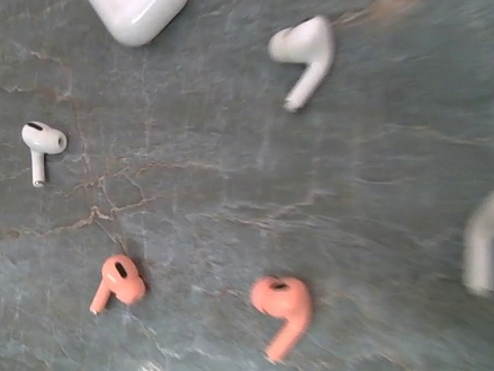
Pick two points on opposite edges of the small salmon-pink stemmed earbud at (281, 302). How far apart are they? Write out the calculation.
Real size ≈ 2.5 cm
Edge pixels: (274, 278), (294, 344)
Size in the image = √((294 − 274)² + (344 − 278)²) = 69 px
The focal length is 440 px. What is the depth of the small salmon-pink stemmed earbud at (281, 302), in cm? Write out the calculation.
Distance from the camera = focal length × real size / size in the image = 440 × 2.5 / 69 = 15.9 cm
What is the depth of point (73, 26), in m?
0.231
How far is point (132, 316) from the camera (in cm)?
20.1
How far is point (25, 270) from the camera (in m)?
0.237
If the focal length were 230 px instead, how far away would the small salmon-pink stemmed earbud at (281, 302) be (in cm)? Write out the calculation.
Distance from the camera = focal length × real size / size in the image = 230 × 2.5 / 69 = 8.3 cm
